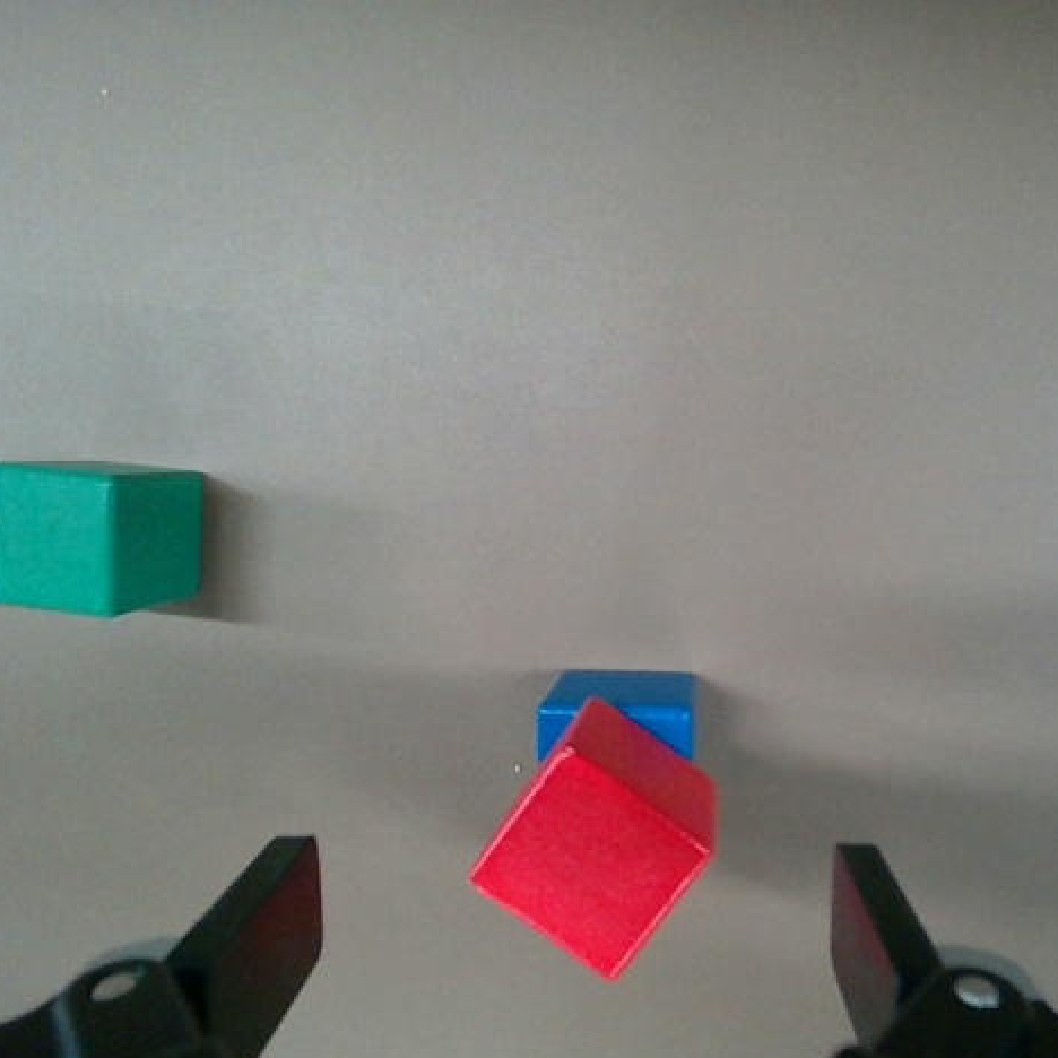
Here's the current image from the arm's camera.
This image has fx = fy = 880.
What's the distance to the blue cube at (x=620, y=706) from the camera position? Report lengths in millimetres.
I'd say 284 mm.

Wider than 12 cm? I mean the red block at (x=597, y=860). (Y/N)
N.

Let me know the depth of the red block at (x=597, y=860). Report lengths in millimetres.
It's 233 mm away.

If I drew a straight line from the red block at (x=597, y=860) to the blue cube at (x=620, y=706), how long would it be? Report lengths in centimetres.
About 6.0 cm apart.

